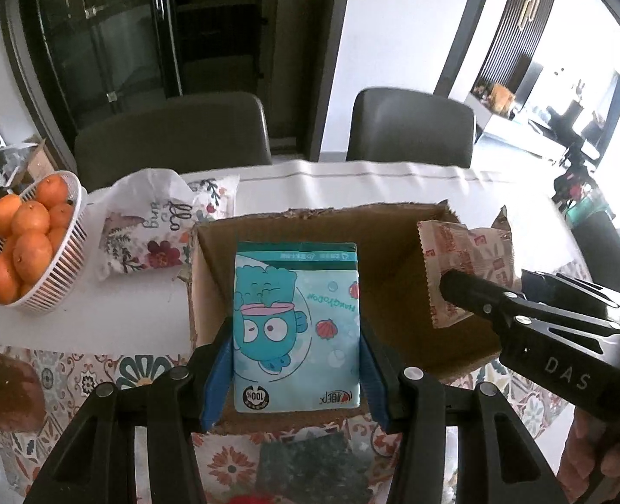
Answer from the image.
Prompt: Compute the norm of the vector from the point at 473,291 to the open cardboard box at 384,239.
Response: Estimated: 13.6 cm.

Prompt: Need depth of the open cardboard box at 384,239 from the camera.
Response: The camera is 24.7 cm from the open cardboard box at 384,239.

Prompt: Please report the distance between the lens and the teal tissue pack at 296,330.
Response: The camera is 9.9 cm from the teal tissue pack at 296,330.

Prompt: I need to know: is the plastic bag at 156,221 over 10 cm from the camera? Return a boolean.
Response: True

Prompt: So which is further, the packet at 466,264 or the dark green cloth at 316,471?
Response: The dark green cloth is further.

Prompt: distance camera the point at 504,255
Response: That's 12.1 cm.

